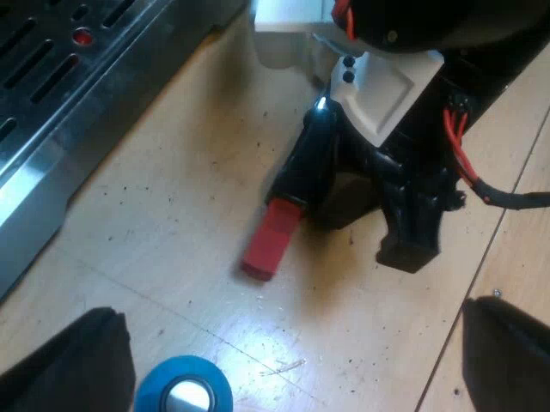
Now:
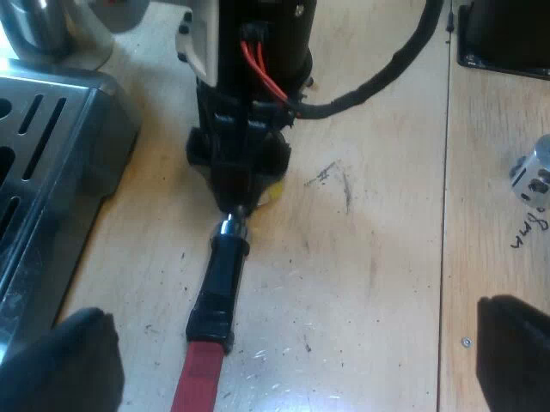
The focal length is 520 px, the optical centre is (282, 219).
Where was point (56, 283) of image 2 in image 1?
[150, 85]
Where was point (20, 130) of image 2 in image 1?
out of view
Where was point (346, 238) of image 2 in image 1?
hidden
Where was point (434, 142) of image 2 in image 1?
[538, 106]
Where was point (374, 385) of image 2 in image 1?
[398, 295]
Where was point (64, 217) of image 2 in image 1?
[179, 25]
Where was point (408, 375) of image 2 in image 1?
[432, 300]
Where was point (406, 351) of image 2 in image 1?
[439, 279]
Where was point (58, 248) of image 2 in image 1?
[164, 52]
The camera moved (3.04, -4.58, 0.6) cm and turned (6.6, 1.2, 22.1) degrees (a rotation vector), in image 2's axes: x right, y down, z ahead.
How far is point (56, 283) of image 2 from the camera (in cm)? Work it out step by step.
Same point in image 1: (150, 85)
Lens distortion: small
With the camera's turn undone = (150, 85) rotated by (-6.6, -1.2, -22.1) degrees = (112, 206)
Disparity in y = 206 − 283 = -77 px
Pixels from centre = 206 − 219 = -13 px
Depth = (focal length × move down − pixels from centre × move ahead) ÷ disparity = (520 × (-4.58) − (-13) × 0.6) ÷ (-77) = (-2381.6 − (-7.8)) ÷ (-77) = -2373.8 ÷ (-77) = 30.8 cm
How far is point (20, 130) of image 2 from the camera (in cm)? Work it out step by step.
Same point in image 1: out of view, so can't triangulate
Depth ≈ 33.4 cm
